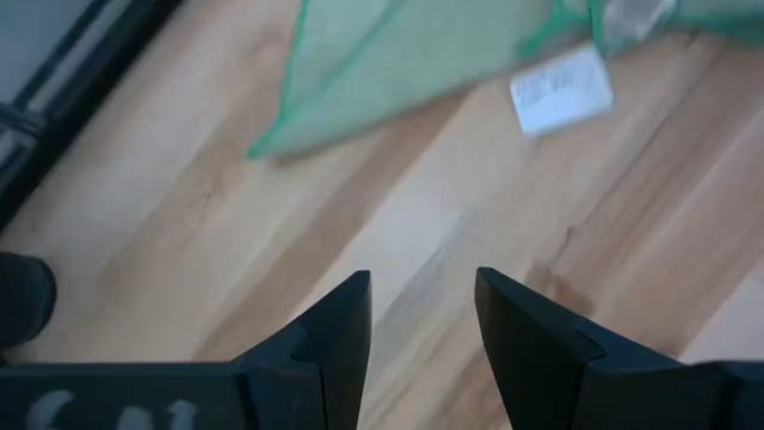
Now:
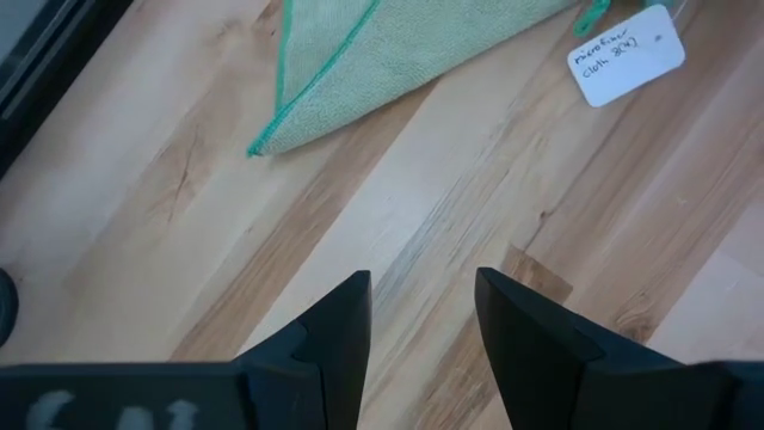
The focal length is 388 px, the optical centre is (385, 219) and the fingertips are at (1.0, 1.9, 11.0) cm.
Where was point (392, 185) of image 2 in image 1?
[419, 198]
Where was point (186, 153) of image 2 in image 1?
[221, 159]
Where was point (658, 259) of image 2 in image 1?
[686, 282]
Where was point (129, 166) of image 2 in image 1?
[165, 168]
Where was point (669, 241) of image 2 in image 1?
[697, 265]
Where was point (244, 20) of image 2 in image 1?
[277, 40]
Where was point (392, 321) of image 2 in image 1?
[414, 330]
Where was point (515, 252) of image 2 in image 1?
[540, 268]
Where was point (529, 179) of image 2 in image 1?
[555, 197]
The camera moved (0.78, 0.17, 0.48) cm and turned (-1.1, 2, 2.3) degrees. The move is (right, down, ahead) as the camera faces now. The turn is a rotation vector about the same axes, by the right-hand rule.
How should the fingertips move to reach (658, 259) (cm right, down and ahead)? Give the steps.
Match in image 1: (686, 282)
Lens distortion: small
Corrected for the turn = (686, 282) rotated by (1.1, -2, -2.3) degrees = (666, 261)
Shift in x = 666 − 658 = 8 px, too small to triangulate
Depth by eye ≈ 20.3 cm
Right of the camera ≈ 14.5 cm
Down from the camera ≈ 2.1 cm
From the fingertips = (right, down, depth) − fingertips = (14.5, 2.1, 20.3) − (1.0, 1.9, 11.0) = (13.5, 0.2, 9.3) cm
Would closing now pinch that exact spot? no
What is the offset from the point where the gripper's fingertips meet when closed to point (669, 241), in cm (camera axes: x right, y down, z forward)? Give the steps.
Match in image 1: (697, 265)
Lens distortion: small
Corrected for the turn = (697, 265) rotated by (1.1, -2, -2.3) degrees = (676, 244)
Shift in x = 676 − 669 = 7 px, too small to triangulate
Depth by eye ≈ 20.3 cm
Right of the camera = (x − centre x) × depth / focal length = (669 − 385) × 20.3 / 388 = 14.9 cm
Down from the camera = (y − centre y) × depth / focal length = (241 − 219) × 20.3 / 388 = 1.2 cm
From the fingertips = (right, down, depth) − fingertips = (14.9, 1.2, 20.3) − (1.0, 1.9, 11.0) = (13.9, -0.7, 9.3) cm
Would closing now pinch that exact spot? no
